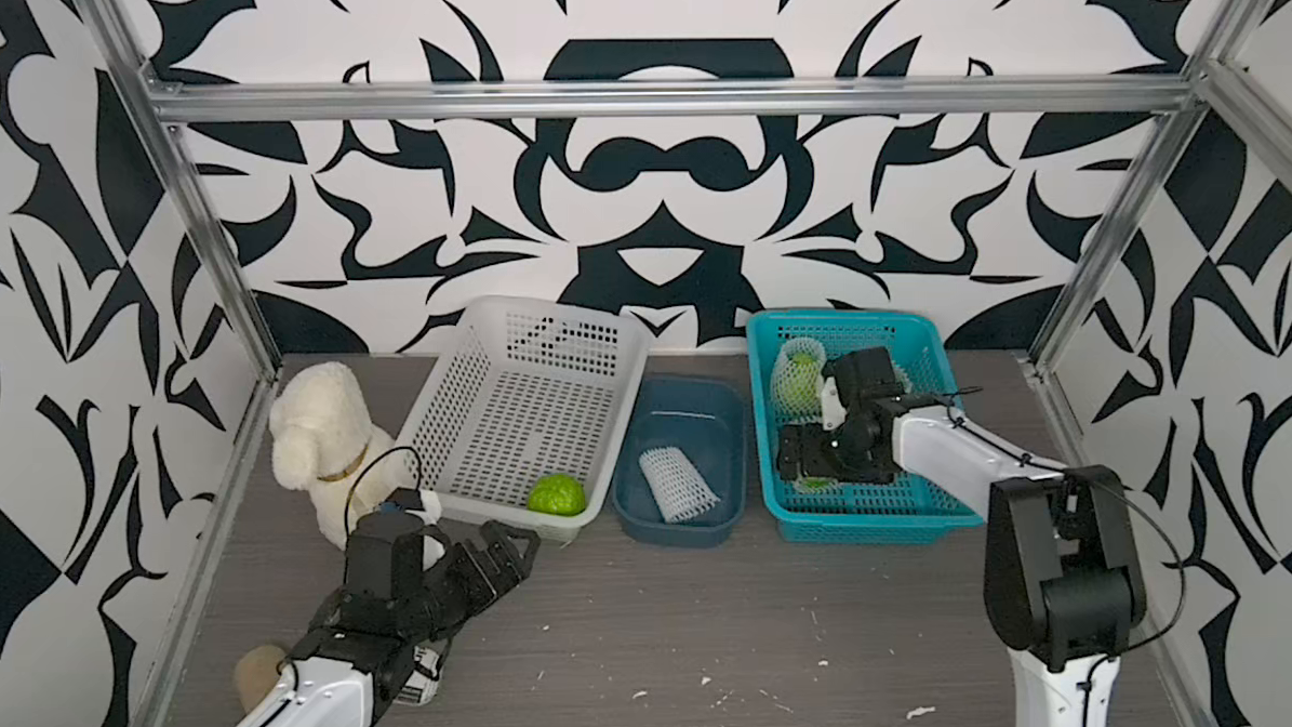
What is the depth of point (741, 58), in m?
0.932
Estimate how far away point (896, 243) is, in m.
1.140
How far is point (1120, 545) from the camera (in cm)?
59.6
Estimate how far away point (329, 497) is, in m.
0.955
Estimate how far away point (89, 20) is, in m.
0.857
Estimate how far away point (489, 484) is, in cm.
108.0
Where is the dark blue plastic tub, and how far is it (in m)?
(707, 418), 1.153 m
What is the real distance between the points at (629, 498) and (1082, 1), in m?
0.752
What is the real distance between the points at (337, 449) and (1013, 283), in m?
0.940
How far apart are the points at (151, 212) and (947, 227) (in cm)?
101.9
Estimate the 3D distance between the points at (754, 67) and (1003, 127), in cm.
32.0
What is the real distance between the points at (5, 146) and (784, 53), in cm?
79.2
